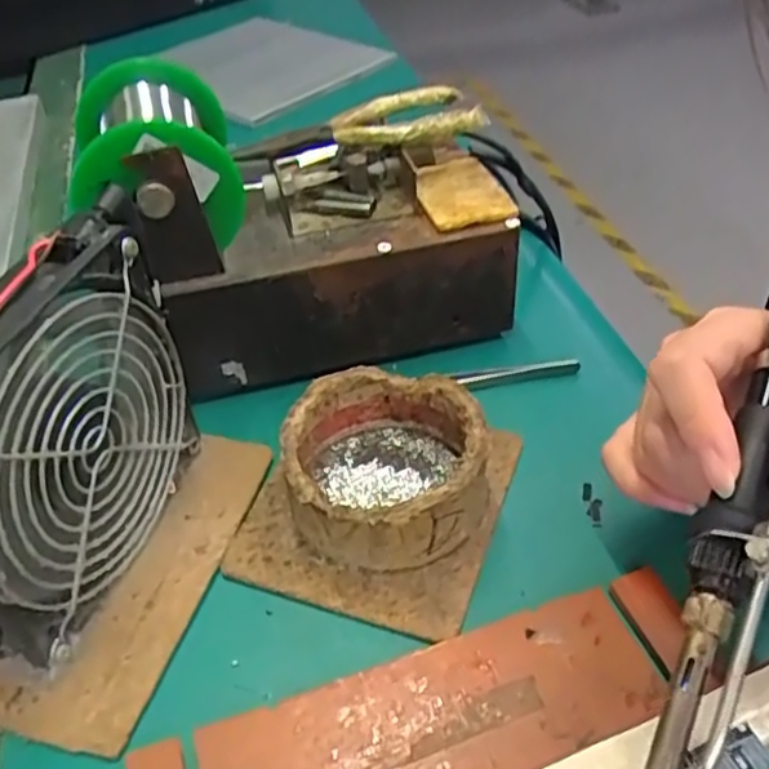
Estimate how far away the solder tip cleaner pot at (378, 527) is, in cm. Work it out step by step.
Edge pixels: (282, 465), (487, 465)
Real size parallel to the image plane ~ 8.5 cm
Size in pixels = 487 - 282 = 205 px
Focal length ~ 760 px
Depth = focal length * real size / size in pixels = 760 * 8.5 / 205 = 31.5 cm
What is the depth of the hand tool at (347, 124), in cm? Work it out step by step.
Edge pixels: (232, 155), (479, 106)
Real size parallel to the image plane ~ 12.6 cm
Size in pixels = sqrt((479 - 232)**2 + (155 - 106)**2) = 252 px
Depth = focal length * real size / size in pixels = 760 * 12.6 / 252 = 38.0 cm
